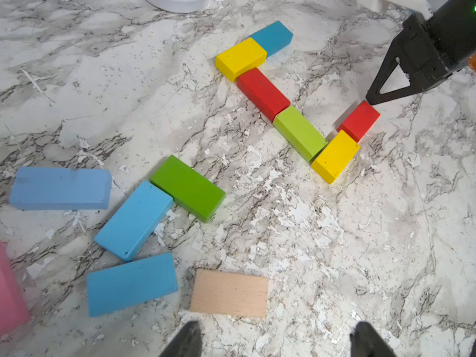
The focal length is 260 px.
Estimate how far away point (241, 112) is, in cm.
30.1
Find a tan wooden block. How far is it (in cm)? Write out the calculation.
Pixel: (229, 292)
Endpoints: (193, 290), (267, 298)
Apparent size = sqrt((267 - 193)^2 + (298 - 290)^2) = 74 px
Physical size: about 5.9 cm
Distance from the camera = focal length * physical size / apparent size = 260 * 5.9 / 74 = 20.7 cm
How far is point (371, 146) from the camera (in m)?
0.34
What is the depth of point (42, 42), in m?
0.26
